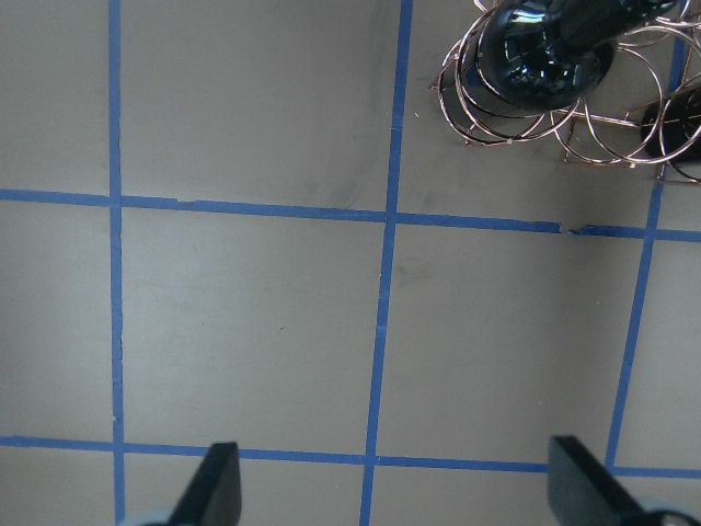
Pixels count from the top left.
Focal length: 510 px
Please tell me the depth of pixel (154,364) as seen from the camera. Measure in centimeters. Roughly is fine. 48 cm
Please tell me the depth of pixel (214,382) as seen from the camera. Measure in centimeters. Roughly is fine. 48 cm
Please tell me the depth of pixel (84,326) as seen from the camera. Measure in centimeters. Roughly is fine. 47 cm
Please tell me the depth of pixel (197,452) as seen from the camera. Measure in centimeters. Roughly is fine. 50 cm
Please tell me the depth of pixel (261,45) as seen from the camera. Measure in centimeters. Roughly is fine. 43 cm
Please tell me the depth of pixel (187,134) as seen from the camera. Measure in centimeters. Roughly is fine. 44 cm
